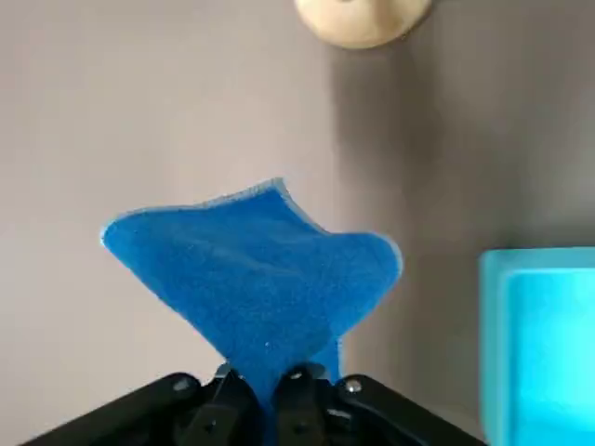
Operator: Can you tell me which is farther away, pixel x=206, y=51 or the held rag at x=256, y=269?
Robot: pixel x=206, y=51
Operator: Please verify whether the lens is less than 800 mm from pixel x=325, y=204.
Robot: yes
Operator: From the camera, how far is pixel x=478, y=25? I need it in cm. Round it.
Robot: around 36 cm
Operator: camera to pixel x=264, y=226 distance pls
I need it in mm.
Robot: around 197 mm
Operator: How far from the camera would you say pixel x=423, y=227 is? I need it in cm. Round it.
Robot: around 41 cm
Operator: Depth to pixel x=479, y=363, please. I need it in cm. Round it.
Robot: around 42 cm
